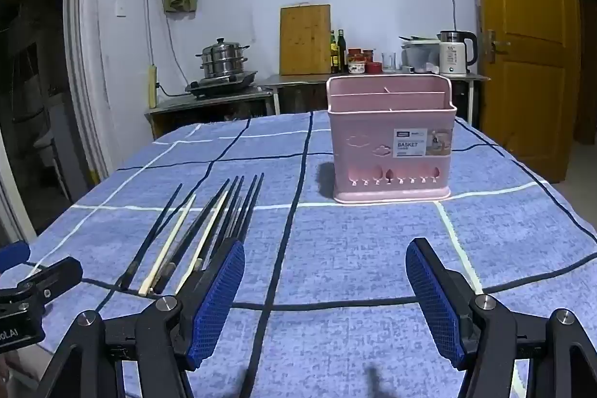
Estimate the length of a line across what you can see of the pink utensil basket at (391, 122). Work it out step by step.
Physical span ≈ 13.6 cm
Opposite edges: (332, 141), (452, 135)
Span in pixels = √((452 − 332)² + (141 − 135)²) = 120 px
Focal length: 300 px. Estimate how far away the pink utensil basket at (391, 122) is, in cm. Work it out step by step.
Depth = focal length × physical span / span in pixels = 300 × 13.6 / 120 = 34.0 cm
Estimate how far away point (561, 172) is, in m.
1.610
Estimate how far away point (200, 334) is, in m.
0.065
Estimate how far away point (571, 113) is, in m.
1.441
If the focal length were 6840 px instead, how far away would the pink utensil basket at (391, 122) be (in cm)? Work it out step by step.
Depth = focal length × physical span / span in pixels = 6840 × 13.6 / 120 = 775.2 cm
